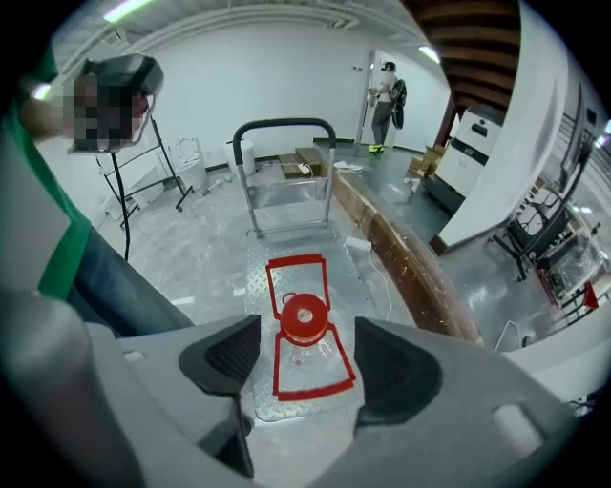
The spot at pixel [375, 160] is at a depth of one hundred eighty-three centimetres.
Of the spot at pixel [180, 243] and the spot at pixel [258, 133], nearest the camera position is the spot at pixel [180, 243].
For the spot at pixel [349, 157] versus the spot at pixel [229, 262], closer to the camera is the spot at pixel [229, 262].
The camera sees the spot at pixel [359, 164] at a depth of one hundred sixty-six centimetres.
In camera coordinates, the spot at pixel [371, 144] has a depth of two hundred seventy centimetres.
